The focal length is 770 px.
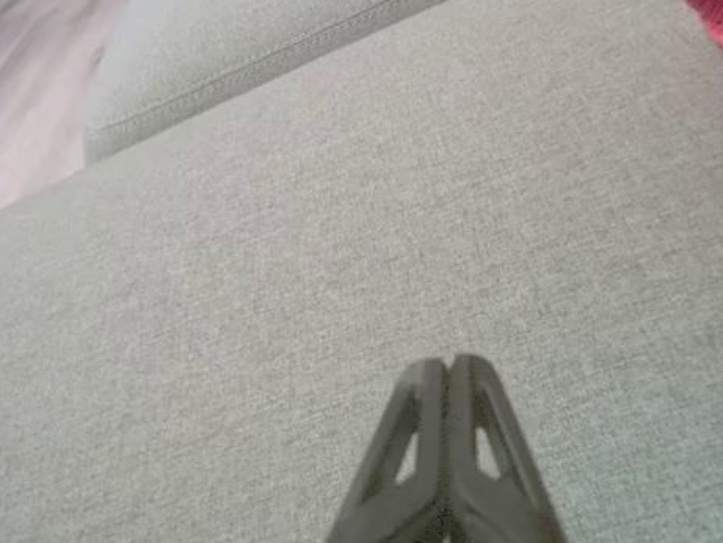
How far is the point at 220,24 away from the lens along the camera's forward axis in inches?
24.45

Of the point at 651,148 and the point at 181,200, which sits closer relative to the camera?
the point at 651,148

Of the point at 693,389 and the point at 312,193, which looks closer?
the point at 693,389

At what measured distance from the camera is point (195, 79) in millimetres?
605

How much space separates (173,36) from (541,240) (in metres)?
0.49

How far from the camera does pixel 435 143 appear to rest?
28.9 cm

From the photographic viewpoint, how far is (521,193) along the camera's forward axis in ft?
0.81

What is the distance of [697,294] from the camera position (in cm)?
18.9

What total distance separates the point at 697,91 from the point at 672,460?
0.454 ft

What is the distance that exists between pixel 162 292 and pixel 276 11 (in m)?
0.37

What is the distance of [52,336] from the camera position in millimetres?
303

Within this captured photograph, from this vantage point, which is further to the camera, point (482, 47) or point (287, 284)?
point (482, 47)

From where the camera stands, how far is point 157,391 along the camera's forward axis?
25.1 centimetres

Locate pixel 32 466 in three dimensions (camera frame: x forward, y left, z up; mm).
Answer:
(253, 104, -62)

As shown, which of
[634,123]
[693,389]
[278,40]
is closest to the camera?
[693,389]

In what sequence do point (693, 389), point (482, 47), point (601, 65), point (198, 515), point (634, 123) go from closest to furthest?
point (693, 389), point (198, 515), point (634, 123), point (601, 65), point (482, 47)

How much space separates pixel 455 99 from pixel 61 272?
18.1 centimetres

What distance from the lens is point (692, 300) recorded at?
0.19 m

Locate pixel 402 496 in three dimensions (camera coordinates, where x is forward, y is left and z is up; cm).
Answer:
(7.8, -0.4, -2.3)

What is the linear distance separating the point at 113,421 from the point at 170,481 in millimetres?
40

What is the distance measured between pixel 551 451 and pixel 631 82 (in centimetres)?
15.0

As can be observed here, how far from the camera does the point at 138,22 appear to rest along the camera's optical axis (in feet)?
2.31

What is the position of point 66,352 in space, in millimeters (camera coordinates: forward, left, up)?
(291, 107, -30)
